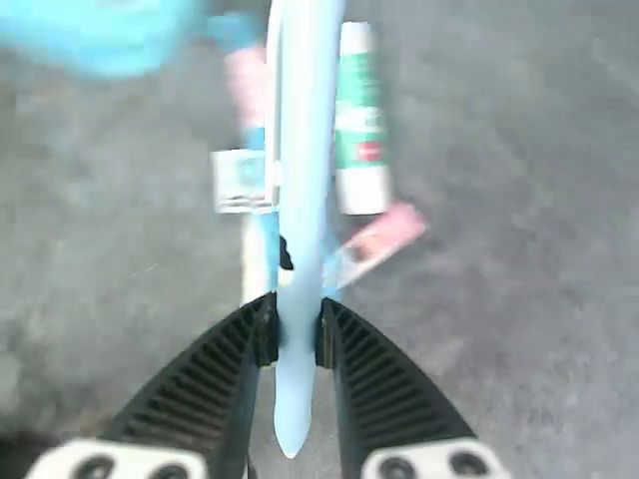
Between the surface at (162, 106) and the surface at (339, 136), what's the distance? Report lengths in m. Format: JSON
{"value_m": 0.082}
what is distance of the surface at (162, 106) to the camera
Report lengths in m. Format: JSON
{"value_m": 0.205}
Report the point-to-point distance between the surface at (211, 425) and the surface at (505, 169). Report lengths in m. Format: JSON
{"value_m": 0.190}
